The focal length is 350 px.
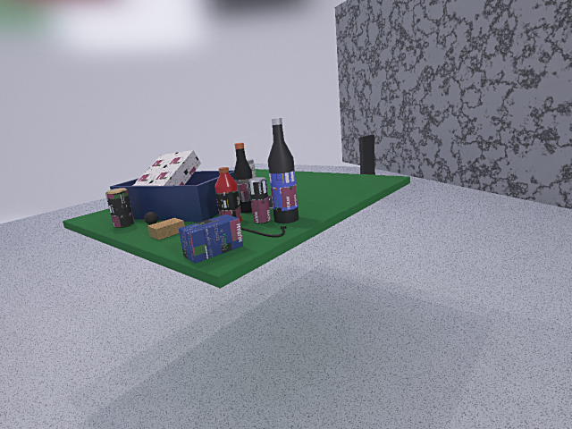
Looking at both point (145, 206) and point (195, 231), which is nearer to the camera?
point (195, 231)

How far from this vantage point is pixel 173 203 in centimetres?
116.7

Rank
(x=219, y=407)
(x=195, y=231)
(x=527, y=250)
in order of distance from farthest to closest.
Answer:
(x=527, y=250) > (x=219, y=407) > (x=195, y=231)

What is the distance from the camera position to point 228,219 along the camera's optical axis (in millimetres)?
887

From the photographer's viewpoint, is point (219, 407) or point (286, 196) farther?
point (219, 407)

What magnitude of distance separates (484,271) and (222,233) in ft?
6.076

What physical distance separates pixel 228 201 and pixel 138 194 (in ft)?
1.194

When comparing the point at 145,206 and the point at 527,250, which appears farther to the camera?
the point at 527,250

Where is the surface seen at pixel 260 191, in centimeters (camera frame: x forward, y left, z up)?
(103.7, 7.5, 6.7)

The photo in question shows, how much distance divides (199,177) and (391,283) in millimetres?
1290

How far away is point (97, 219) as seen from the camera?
1308 mm

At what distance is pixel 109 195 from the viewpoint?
113.6 cm

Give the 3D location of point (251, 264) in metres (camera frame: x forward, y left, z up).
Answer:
(0.824, 0.080, -0.115)

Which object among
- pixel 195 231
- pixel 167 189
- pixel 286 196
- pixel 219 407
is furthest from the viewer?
pixel 219 407

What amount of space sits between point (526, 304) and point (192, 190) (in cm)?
169.6

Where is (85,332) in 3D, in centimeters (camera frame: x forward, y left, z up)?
(189.4, 107.2, -62.8)

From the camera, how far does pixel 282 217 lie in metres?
1.045

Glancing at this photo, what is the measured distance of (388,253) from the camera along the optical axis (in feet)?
8.133

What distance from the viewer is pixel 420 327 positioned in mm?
1658

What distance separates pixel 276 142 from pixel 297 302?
3.925 ft

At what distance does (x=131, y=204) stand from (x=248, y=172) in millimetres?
436

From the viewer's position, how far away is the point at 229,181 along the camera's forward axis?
3.485 ft

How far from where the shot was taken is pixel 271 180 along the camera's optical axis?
103.0 centimetres
